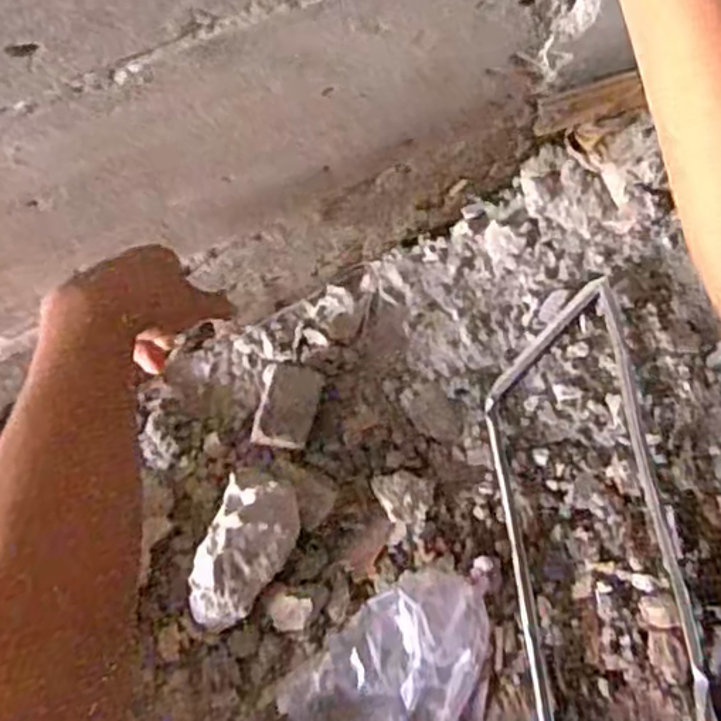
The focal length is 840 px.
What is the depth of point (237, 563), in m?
0.614
